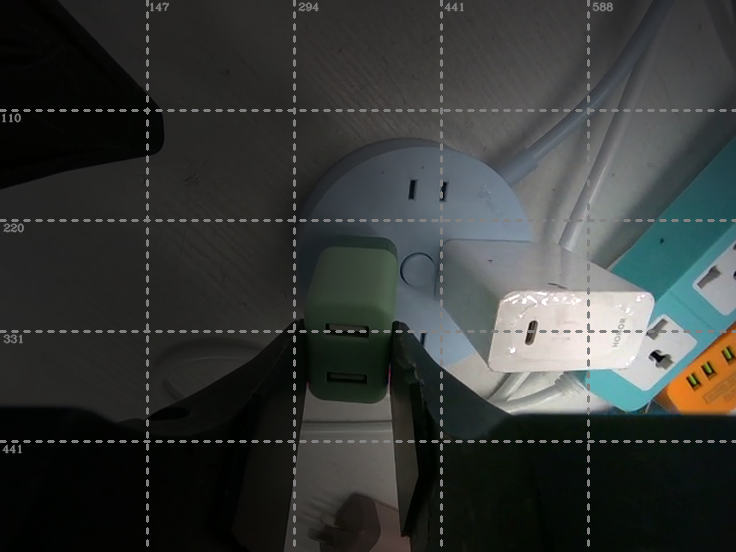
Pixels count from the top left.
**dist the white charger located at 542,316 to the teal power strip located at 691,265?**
Roughly 3.8 in

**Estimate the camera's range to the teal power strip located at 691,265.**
Roughly 7.4 in

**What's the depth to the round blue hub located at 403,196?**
Roughly 6.9 in

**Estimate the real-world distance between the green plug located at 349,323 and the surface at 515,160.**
Roughly 4.6 in

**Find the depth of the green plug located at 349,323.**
Roughly 5.1 in

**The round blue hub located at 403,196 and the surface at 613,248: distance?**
Roughly 5.0 in

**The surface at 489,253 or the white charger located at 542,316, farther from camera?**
The surface at 489,253

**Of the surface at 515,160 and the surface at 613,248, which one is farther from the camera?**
The surface at 613,248

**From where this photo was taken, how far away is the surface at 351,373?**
Roughly 5.4 in

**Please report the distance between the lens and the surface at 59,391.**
Roughly 8.4 in

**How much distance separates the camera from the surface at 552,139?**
Roughly 7.8 in

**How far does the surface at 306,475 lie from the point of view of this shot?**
Roughly 10.0 in

